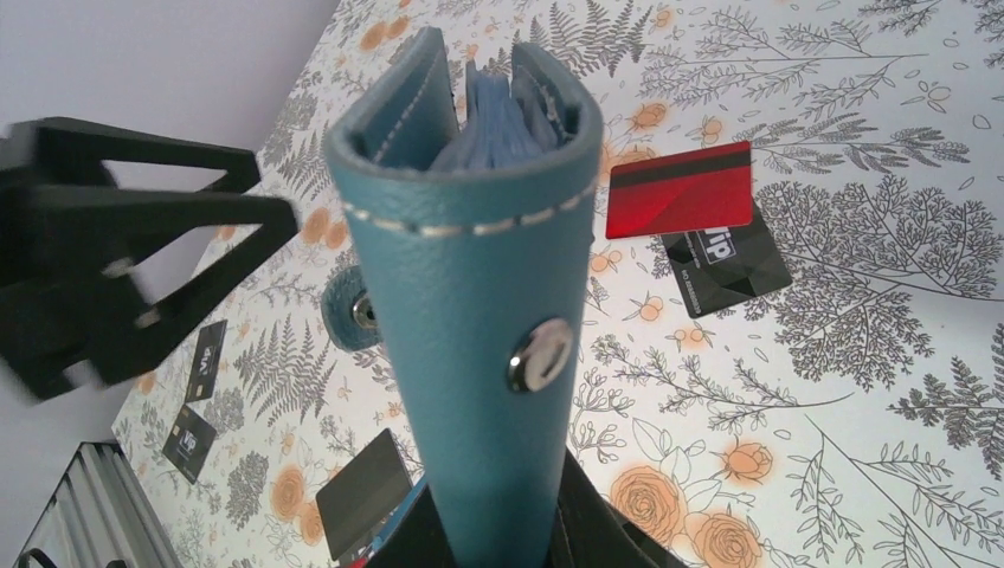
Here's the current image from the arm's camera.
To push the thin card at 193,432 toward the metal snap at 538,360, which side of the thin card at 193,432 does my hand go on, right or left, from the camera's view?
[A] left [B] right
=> [A]
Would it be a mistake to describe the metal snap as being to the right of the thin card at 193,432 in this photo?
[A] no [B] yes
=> [A]
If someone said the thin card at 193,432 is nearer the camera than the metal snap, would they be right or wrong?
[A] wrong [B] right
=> [A]
